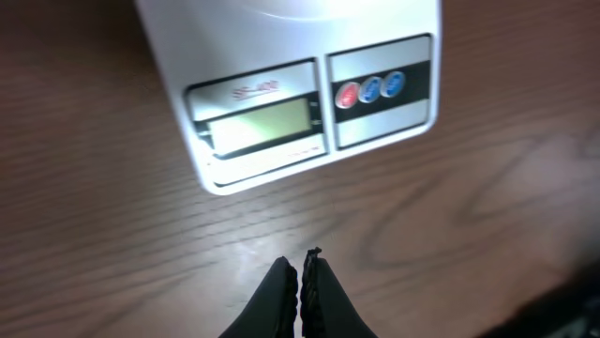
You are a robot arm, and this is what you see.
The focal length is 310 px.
> Quick check: how far is the spot at pixel (406, 65) from the spot at pixel (503, 120) in cm? Return JSON.
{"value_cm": 12.2}
> Is the spot at pixel (503, 120) at a shallower depth than the spot at pixel (125, 95)? Return JSON.
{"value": false}
> What's the z-distance of the spot at pixel (267, 33) from the camera in cm? Return JSON.
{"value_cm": 14.3}
> Report the depth value at the spot at pixel (374, 269). Use cm. Return JSON.
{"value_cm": 24.1}
> Give the depth of the spot at pixel (406, 65) relative to the camera. Use cm. Return JSON.
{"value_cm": 17.5}
> ok so the spot at pixel (397, 313) and the spot at pixel (243, 64), which one is further away from the camera in this shot
Return JSON.
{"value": "spot at pixel (397, 313)"}
